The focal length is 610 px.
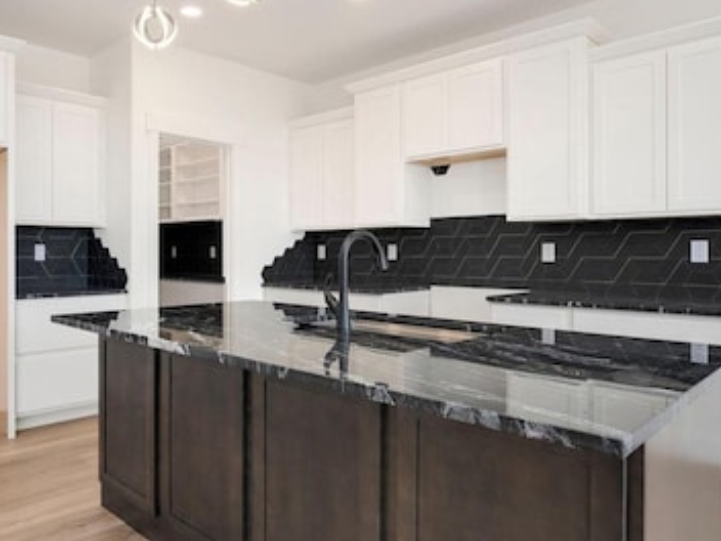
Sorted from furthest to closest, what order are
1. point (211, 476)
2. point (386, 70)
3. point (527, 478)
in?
point (386, 70)
point (211, 476)
point (527, 478)

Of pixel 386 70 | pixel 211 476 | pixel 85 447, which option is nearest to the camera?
pixel 211 476

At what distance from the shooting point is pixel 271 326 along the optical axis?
2203mm

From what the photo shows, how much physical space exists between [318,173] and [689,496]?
425 centimetres

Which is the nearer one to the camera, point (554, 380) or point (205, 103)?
point (554, 380)

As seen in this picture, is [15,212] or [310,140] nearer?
[15,212]

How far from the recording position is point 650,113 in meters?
3.69

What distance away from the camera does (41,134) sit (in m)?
4.08

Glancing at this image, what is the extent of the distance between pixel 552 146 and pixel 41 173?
3.46 m

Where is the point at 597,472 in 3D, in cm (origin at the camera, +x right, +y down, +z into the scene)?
(43, 38, 122)

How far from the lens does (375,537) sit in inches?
60.7

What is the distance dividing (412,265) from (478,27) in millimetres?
1848

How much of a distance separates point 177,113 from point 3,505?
3035mm

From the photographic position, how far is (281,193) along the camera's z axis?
5499 millimetres

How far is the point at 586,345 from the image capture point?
76.2 inches

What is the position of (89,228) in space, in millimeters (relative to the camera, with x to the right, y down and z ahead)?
(-2208, -344, 4618)

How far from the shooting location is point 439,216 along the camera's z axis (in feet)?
16.4

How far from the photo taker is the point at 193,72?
467 cm

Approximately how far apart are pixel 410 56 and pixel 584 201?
2041 mm

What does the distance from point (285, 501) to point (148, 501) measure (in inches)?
32.9

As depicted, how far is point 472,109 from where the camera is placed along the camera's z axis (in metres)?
4.32

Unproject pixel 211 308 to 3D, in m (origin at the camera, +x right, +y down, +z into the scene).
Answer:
(-0.71, 0.18, 2.80)

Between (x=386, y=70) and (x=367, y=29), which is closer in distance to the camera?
(x=367, y=29)
